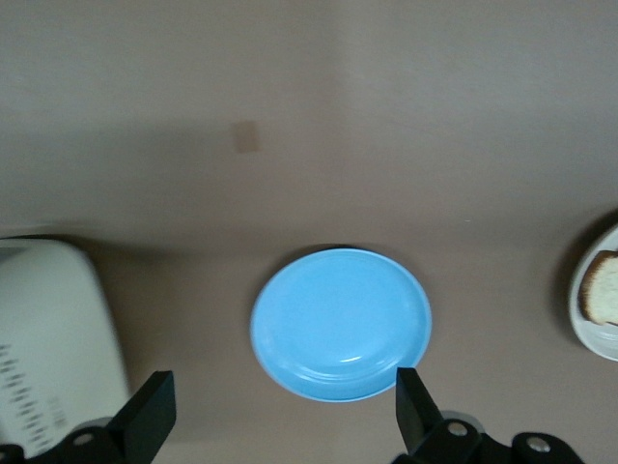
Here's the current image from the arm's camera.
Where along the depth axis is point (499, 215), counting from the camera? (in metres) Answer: 0.403 metres
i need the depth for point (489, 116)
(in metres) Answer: 0.368 metres
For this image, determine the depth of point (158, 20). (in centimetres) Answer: 33.3 centimetres
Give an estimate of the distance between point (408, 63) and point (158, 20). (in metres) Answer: 0.232 metres
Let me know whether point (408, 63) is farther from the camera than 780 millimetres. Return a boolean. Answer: False
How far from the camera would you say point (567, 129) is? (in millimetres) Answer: 375 millimetres
